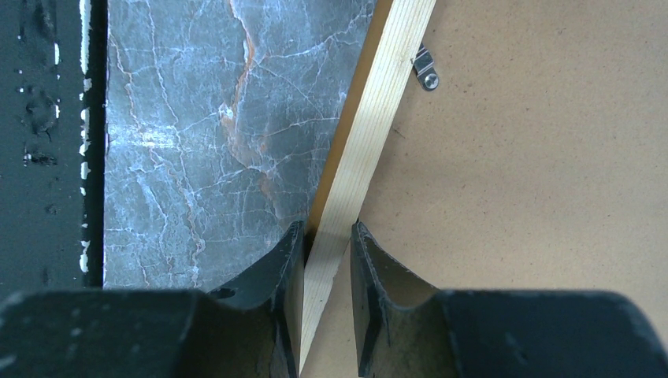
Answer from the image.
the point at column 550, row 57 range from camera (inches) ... 5.6
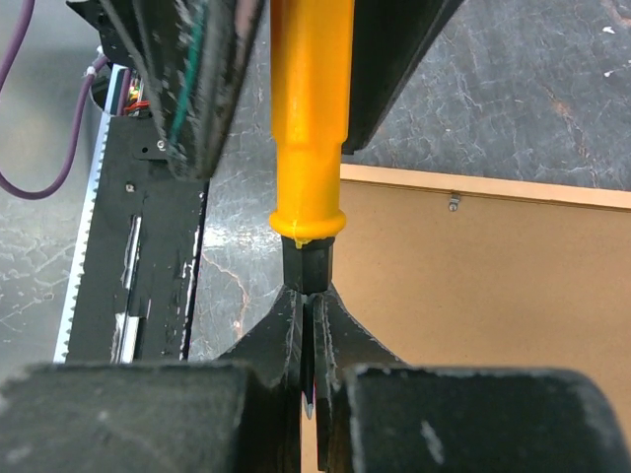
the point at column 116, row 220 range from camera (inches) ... 16.6
